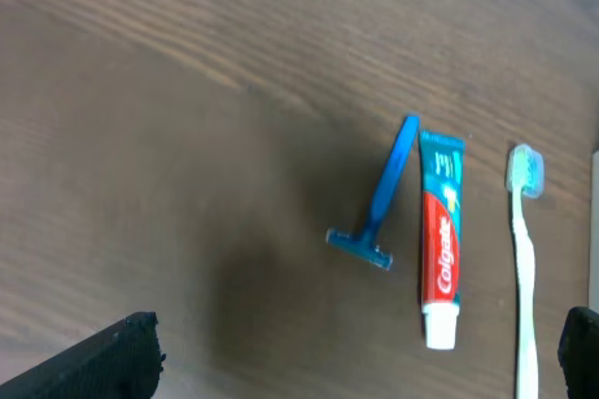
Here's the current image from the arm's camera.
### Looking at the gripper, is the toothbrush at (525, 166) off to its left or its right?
right

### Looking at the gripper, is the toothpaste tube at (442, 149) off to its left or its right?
right

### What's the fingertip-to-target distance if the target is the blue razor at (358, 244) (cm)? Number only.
16.9

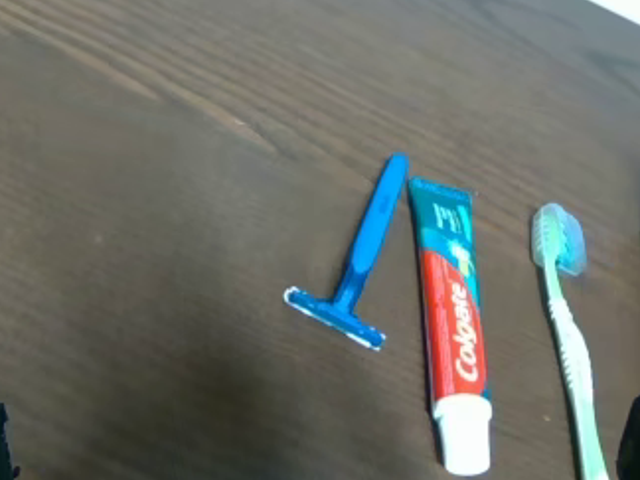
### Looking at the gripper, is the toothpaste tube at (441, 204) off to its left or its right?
right

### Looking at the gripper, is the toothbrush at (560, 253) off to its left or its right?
right

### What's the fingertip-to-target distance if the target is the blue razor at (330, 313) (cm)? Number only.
16.7

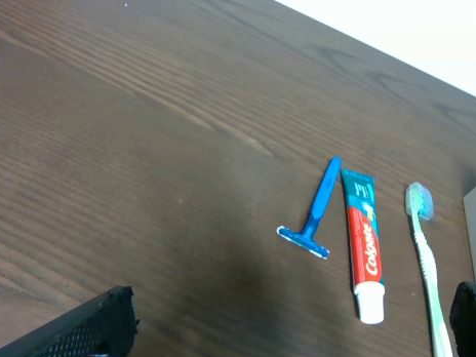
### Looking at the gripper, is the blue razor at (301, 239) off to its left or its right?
right

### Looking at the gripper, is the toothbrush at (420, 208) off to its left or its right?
right

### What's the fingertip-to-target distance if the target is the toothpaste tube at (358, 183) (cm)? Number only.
23.7

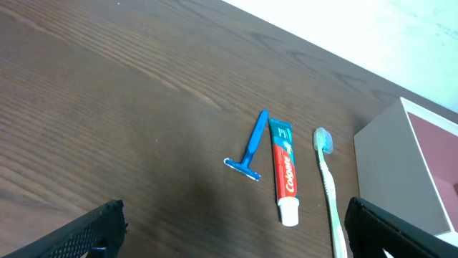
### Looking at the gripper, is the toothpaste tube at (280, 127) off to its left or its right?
right

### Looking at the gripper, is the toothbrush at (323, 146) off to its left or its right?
right

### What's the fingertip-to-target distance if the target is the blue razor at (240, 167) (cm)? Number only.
16.7

